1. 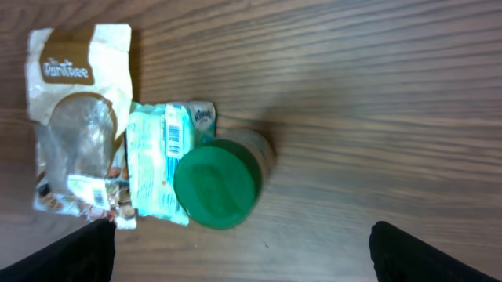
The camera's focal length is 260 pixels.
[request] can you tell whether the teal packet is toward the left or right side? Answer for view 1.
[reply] Left
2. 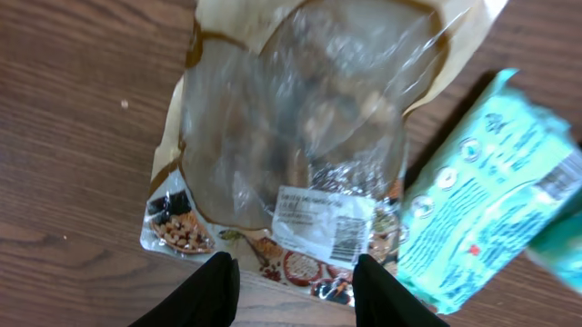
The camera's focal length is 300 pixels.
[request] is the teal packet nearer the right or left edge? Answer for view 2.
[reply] Right
